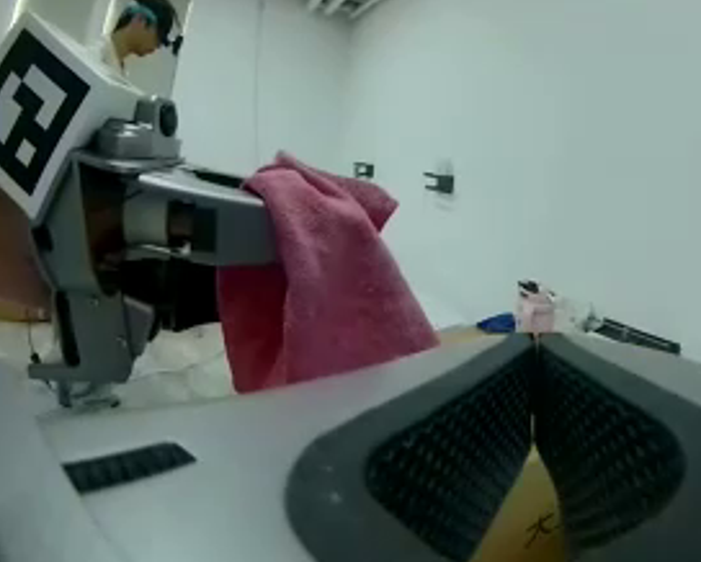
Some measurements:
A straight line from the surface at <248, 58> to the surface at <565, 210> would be 3.56 m long.
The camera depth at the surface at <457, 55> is 1.86 m.
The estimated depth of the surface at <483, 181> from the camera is 1.71 m.
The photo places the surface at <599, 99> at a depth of 1.02 m.
